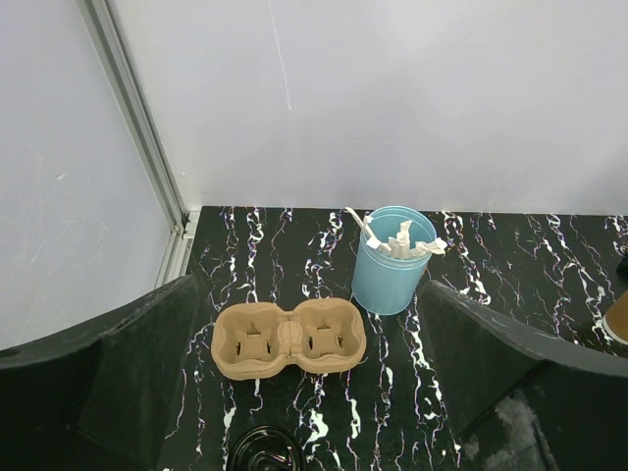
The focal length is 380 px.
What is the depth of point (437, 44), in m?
0.519
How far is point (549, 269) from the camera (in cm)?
70.8
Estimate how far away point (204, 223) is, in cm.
75.4
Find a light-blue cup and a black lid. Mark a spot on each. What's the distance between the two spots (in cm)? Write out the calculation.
Light-blue cup: pixel (385, 284), depth ≈ 57.0 cm
Black lid: pixel (267, 448), depth ≈ 43.5 cm
Difference in the image plane ≈ 23.5 cm
Depth difference = 57.0 - 43.5 = 13.5 cm
Distance = √(difference in the image plane² + depth difference²) = √(23.5² + 13.5²) = 27.1 cm
